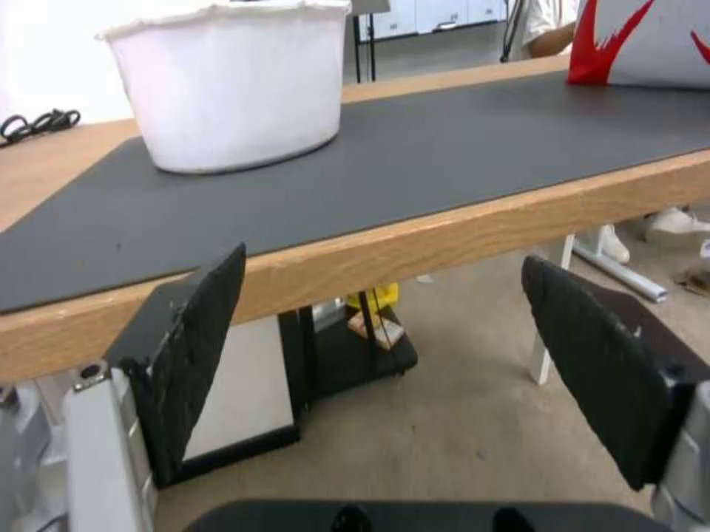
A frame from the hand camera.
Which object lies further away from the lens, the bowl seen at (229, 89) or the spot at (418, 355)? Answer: spot at (418, 355)
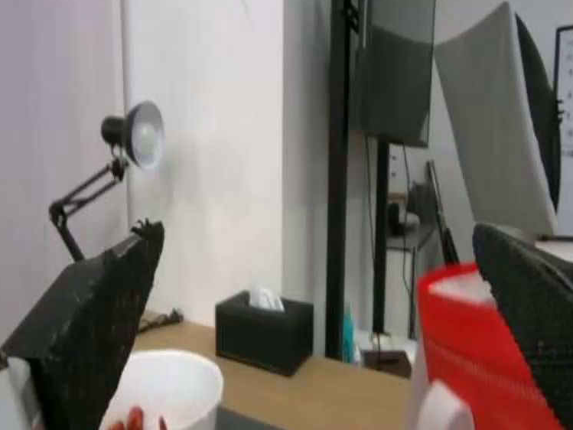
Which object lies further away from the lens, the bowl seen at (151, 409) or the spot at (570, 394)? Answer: bowl seen at (151, 409)
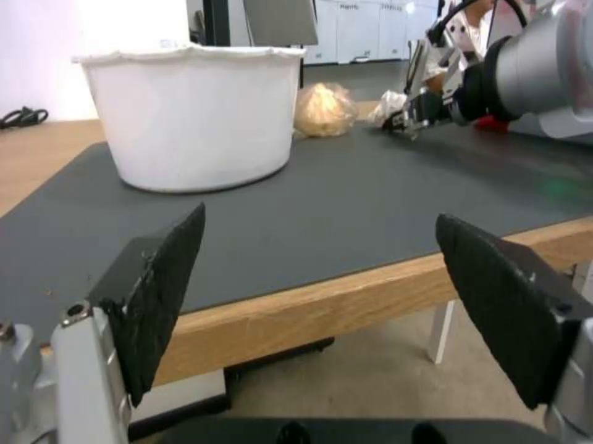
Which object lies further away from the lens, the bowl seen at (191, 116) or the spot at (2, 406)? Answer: bowl seen at (191, 116)
